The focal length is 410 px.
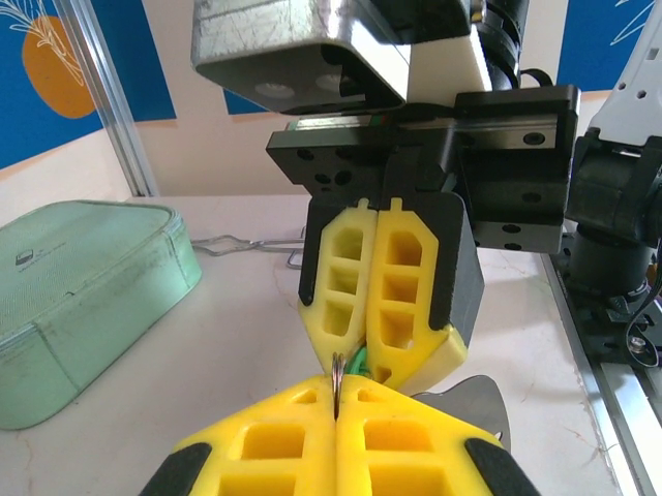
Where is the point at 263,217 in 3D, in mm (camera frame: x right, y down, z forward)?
(-107, -47, 638)

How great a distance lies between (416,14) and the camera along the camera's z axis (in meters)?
0.083

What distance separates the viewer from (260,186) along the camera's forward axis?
795 mm

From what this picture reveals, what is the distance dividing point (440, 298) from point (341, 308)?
0.104 ft

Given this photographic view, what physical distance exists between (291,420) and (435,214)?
7.1 centimetres

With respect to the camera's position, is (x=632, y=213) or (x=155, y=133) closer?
(x=632, y=213)

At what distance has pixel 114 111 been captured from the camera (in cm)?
76.6

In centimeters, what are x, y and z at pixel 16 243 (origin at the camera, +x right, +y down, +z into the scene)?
(-35.7, -0.5, 45.5)

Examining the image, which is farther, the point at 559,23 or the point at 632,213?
the point at 559,23

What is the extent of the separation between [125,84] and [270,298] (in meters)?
0.572

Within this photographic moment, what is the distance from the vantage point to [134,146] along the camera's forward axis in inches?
31.86

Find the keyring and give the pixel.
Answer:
(338,375)

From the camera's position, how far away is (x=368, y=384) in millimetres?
85

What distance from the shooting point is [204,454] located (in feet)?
0.203

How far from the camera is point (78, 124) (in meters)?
0.720

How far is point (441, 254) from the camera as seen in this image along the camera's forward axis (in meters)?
0.114

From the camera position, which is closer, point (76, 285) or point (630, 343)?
point (630, 343)
